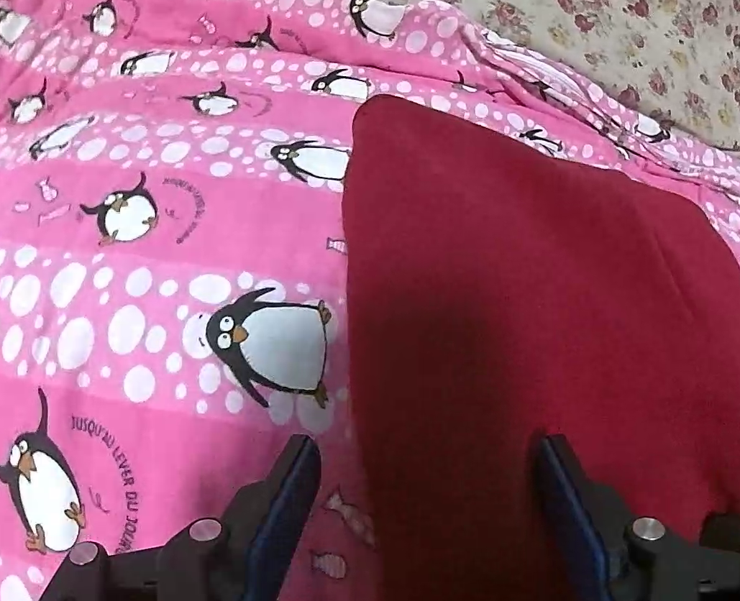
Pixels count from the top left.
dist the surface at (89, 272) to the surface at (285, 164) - 132 mm.
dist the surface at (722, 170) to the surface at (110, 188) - 609 mm.
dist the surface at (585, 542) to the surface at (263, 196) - 219 mm.
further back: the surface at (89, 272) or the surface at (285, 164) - The surface at (285, 164).
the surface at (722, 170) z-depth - 397 mm.
